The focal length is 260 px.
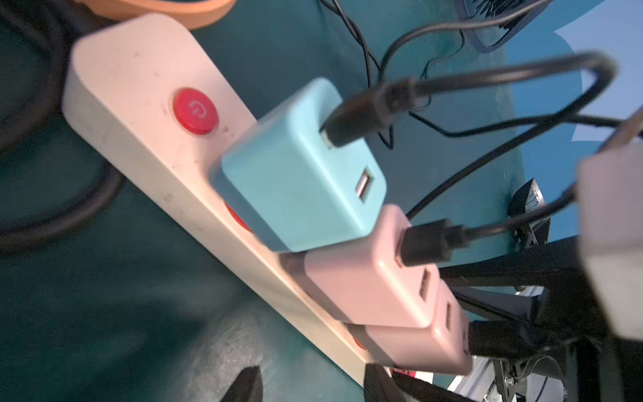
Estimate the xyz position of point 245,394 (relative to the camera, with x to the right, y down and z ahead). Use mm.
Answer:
(-23, 55, 74)

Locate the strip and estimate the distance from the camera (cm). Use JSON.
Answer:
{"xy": [140, 103], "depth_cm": 8.2}

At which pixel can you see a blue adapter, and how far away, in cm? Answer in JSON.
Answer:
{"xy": [296, 170], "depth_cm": 7.6}

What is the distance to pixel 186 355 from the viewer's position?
108mm

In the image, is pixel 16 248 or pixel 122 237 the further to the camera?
pixel 122 237

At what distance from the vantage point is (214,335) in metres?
0.117

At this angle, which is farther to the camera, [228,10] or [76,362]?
[228,10]

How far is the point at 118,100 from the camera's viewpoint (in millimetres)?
78

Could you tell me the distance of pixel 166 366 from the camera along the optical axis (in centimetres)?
10.3

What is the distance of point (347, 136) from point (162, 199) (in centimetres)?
7.4

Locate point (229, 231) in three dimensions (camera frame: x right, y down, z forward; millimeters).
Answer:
(-35, 11, 97)

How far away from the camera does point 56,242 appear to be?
86 millimetres

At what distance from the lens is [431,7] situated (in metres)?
0.318

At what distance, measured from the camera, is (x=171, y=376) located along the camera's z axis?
10.4 centimetres

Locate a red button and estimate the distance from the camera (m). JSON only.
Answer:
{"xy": [195, 110], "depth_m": 0.092}

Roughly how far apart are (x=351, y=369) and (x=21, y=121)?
177mm

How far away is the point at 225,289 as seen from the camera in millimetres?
123

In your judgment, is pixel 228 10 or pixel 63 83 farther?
pixel 228 10

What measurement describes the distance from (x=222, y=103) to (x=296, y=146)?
4.9cm

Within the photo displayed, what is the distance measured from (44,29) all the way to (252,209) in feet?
0.290
